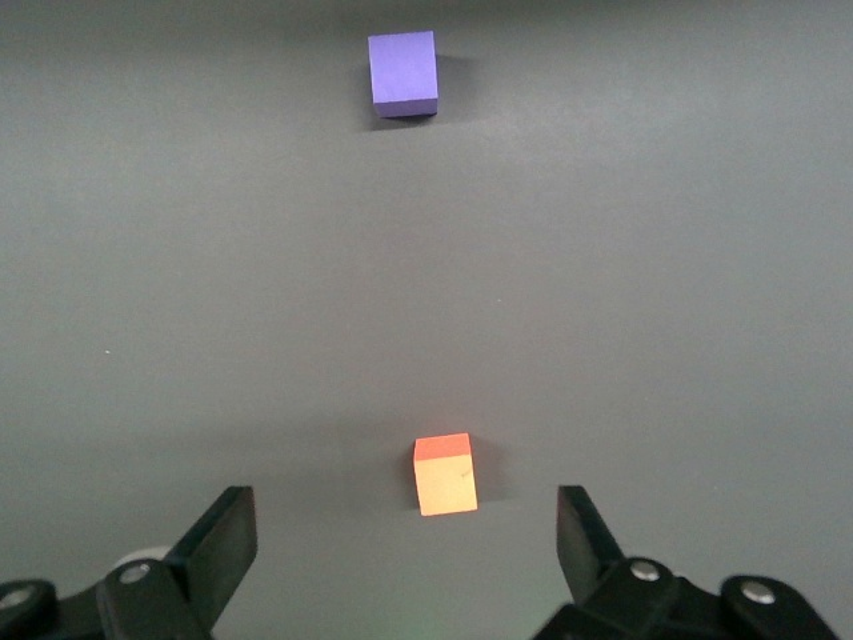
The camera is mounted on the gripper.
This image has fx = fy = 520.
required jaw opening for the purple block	2.4 in
